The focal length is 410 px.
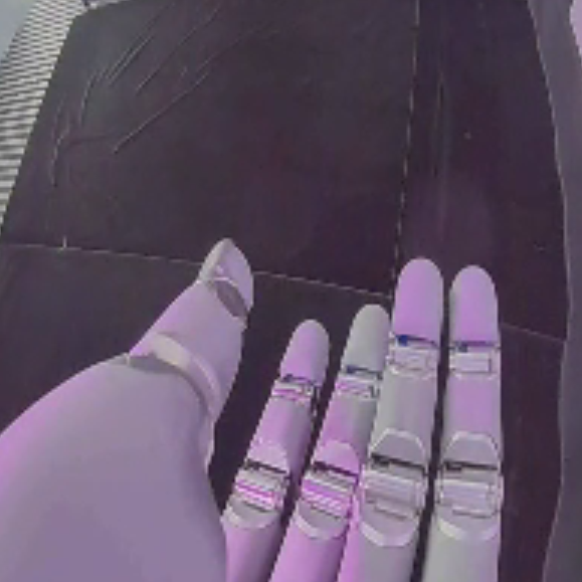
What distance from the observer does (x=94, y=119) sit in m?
1.046

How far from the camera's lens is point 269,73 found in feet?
3.295

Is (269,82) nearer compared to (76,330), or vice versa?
(76,330)

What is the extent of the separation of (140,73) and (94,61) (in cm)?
21.5

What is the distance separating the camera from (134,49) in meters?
1.132

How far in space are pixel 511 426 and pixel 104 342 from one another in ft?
2.518

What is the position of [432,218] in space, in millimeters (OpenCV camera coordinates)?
(272, -114, 788)

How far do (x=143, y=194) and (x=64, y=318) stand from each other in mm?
295

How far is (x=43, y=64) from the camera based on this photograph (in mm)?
1269

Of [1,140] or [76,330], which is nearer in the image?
[76,330]

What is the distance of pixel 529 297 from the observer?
2.320 feet

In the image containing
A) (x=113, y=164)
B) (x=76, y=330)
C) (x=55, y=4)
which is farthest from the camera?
(x=55, y=4)

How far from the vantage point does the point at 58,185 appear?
0.981 meters

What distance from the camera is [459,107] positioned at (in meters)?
0.889

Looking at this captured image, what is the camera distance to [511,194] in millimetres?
790

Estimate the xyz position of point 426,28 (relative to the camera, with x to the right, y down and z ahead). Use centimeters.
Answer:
(36.9, -54.0, 100.7)

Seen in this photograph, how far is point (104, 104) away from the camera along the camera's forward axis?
1062mm

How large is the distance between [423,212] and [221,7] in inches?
31.22

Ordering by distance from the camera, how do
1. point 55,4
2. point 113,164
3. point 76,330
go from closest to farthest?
point 76,330 < point 113,164 < point 55,4

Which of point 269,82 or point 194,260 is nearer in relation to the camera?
point 194,260

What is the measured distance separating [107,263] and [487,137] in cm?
85.7

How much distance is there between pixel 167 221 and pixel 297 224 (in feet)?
0.934

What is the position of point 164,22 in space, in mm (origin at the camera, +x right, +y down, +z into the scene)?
(-347, -681, 1161)
